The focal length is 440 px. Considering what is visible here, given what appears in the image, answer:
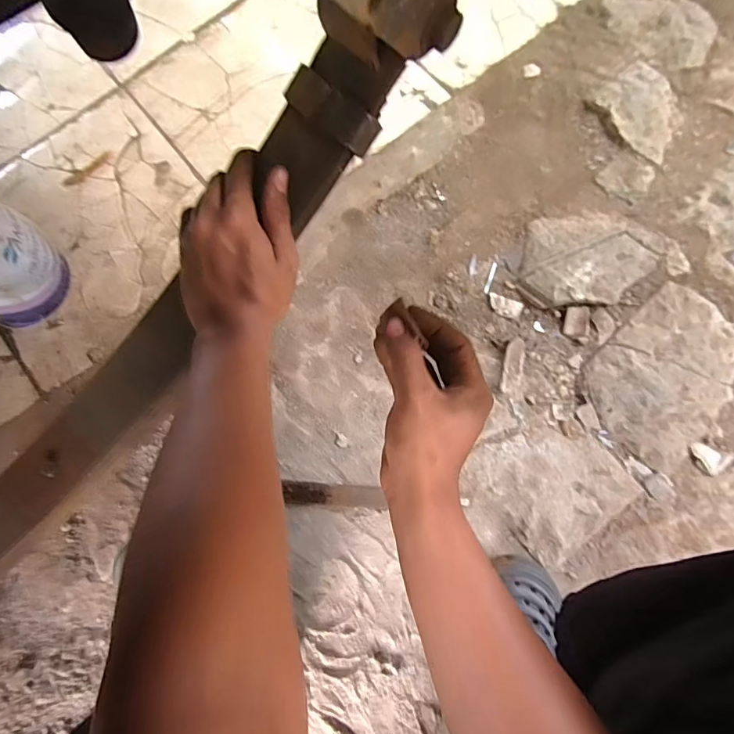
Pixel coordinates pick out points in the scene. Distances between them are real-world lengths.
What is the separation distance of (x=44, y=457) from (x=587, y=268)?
0.71 metres

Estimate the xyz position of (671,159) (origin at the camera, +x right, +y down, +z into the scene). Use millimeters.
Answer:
(447, -302, 750)

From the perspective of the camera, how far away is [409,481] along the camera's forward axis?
0.964ft

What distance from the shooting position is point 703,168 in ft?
2.43

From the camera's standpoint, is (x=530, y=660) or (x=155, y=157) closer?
(x=530, y=660)

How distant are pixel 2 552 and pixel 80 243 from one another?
1.581 ft

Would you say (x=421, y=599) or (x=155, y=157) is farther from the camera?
(x=155, y=157)

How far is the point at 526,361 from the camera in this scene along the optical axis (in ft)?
2.19

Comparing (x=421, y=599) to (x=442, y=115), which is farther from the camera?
(x=442, y=115)

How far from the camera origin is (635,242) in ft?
2.32

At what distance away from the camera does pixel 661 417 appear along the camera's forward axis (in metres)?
0.64

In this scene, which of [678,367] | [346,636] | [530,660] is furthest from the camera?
[678,367]

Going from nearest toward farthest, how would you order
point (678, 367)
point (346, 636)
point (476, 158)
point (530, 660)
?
point (530, 660)
point (346, 636)
point (678, 367)
point (476, 158)

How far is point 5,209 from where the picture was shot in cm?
52.5

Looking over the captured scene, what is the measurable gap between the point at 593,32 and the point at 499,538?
0.78 metres

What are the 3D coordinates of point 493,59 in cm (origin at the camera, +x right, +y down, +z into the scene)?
(18.9, -47.2, 77.2)

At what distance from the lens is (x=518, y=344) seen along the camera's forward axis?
669mm

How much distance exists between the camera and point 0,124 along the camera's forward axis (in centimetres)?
68.5

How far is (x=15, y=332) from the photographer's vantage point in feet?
1.97

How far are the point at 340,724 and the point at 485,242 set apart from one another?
2.311ft

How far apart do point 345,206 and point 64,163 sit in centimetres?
44.8

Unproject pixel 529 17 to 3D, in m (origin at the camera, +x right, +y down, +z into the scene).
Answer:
(0.247, -0.543, 0.793)

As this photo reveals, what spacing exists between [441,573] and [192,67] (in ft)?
2.77
